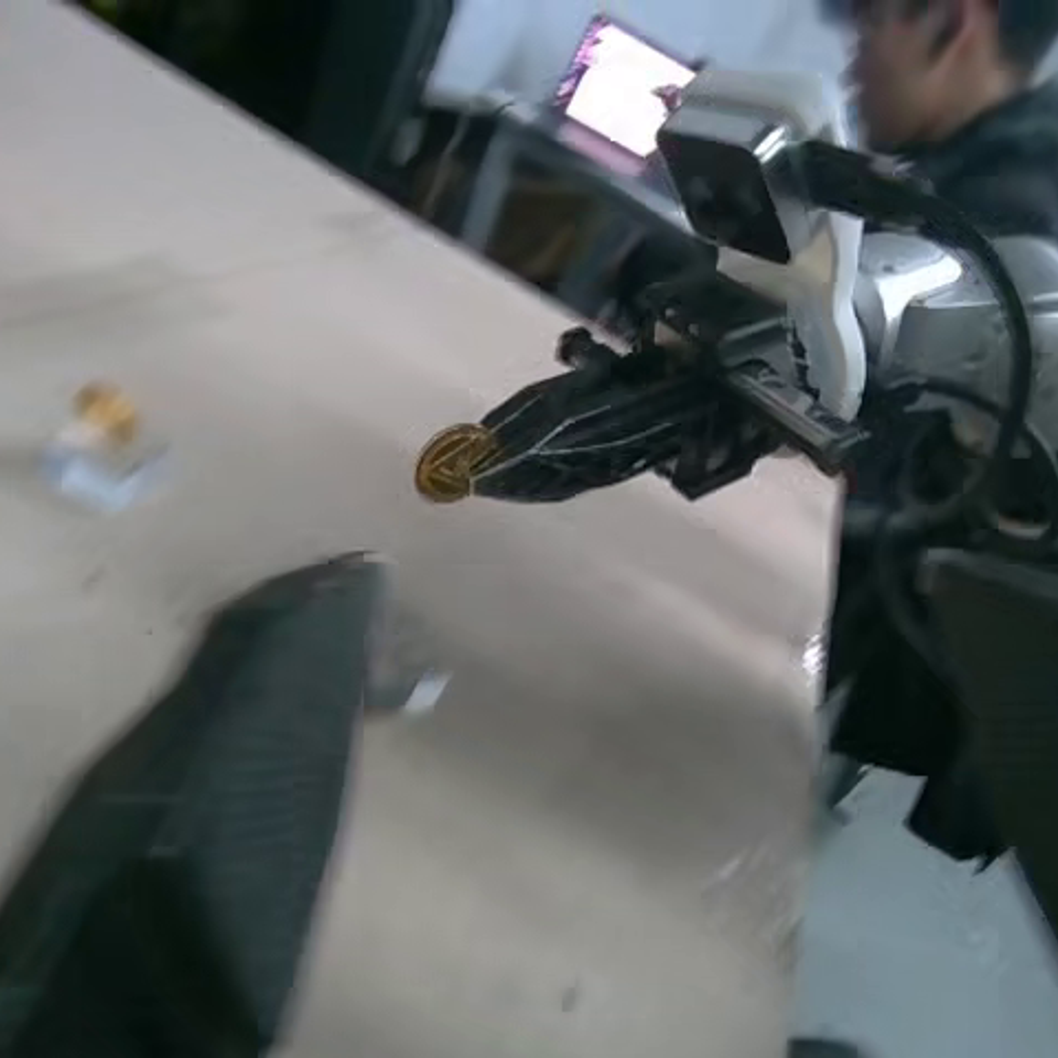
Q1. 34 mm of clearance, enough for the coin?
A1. yep

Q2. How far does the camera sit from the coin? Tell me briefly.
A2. 276 mm, roughly.

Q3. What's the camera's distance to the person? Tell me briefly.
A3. Depth: 924 mm.

